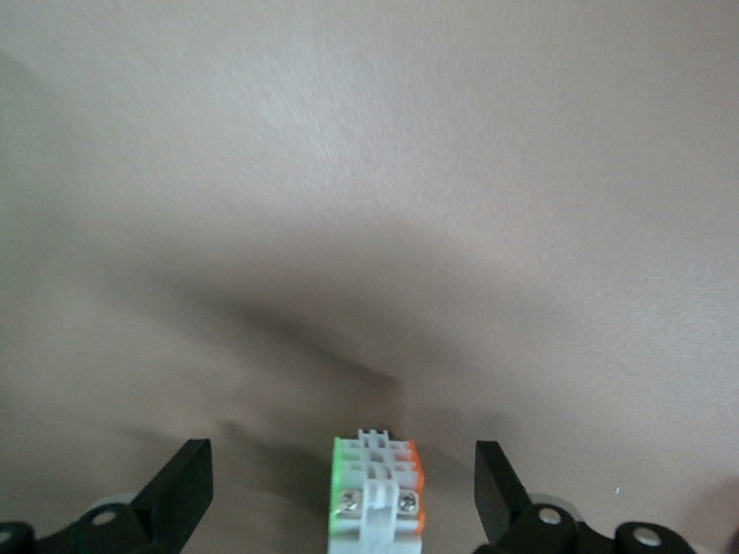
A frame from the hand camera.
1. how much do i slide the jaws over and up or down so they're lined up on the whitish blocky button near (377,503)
right: 1.2 cm, down: 1.0 cm
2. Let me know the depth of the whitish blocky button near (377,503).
roughly 14.8 cm
